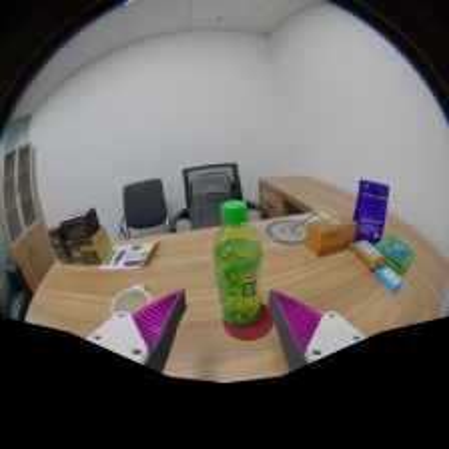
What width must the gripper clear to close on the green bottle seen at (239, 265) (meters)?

0.052 m

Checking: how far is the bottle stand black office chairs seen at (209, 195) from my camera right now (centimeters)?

115.7 cm

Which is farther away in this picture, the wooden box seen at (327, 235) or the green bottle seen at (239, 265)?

the wooden box

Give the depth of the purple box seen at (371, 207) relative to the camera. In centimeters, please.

38.3 cm

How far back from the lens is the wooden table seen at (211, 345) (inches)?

8.9 in

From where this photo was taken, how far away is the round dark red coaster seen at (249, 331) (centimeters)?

24.4 cm

